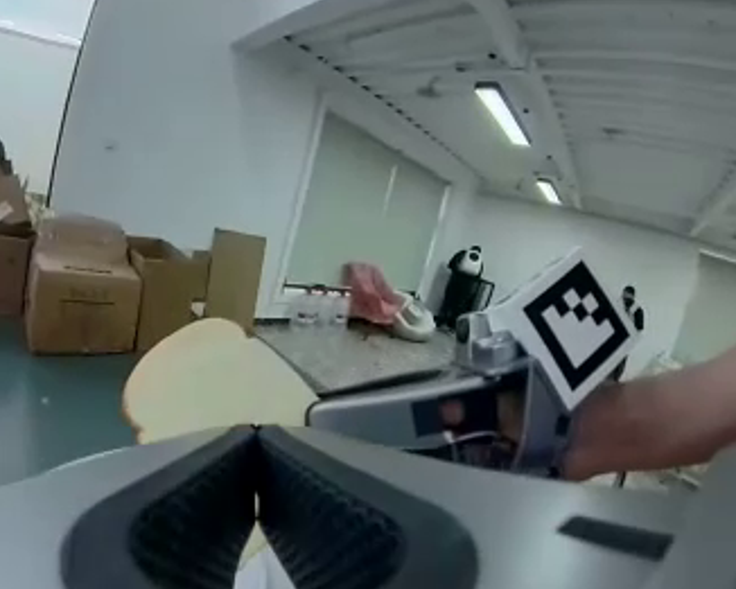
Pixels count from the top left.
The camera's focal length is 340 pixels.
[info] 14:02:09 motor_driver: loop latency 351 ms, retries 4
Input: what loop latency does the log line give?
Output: the loop latency is 351 ms.
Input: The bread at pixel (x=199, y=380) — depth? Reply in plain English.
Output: Depth: 0.19 m.
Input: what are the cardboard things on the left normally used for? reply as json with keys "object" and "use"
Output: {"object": "cardboard boxes", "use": "storing and shipping things"}
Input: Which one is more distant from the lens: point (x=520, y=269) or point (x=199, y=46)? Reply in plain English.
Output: That would be point (x=520, y=269).
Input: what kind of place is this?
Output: a white-walled indoor room, maybe a workshop
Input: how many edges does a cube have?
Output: 12 edges
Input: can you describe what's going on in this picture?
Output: a dark two-jawed gripper is at the bottom of a tilted wide-angle view, with a slice of bread just beyond it. an arm comes in from the right near a device with a black and white square marker on it. behind that there's a counter with some items, cardboard boxes on the left and a white ceiling with lights.
